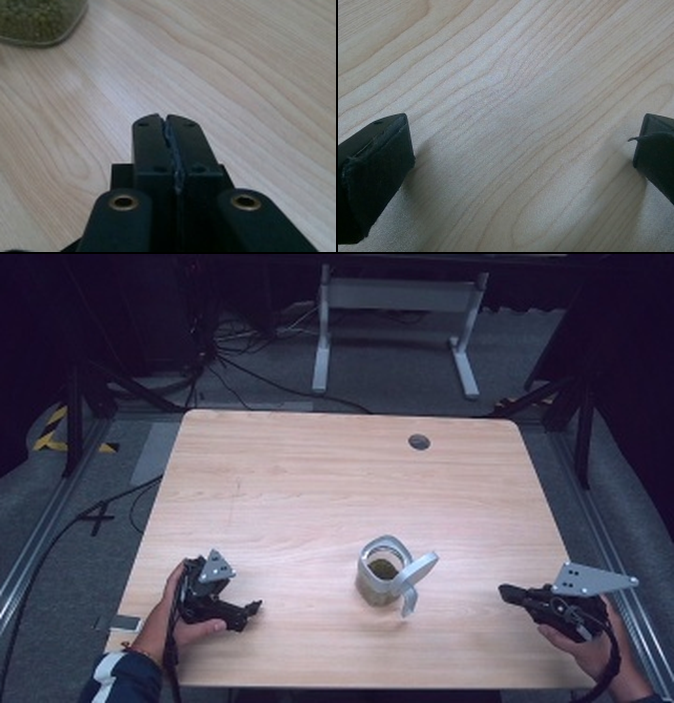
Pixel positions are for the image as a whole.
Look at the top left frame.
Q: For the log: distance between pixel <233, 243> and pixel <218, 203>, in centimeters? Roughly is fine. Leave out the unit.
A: 1
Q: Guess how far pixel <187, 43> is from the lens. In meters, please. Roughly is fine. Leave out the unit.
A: 0.25
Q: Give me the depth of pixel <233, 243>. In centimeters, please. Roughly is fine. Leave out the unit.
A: 6
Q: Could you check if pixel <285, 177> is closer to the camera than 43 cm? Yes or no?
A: yes
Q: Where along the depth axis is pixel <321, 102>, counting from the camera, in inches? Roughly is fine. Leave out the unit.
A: 9
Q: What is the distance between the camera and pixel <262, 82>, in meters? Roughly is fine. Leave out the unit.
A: 0.24
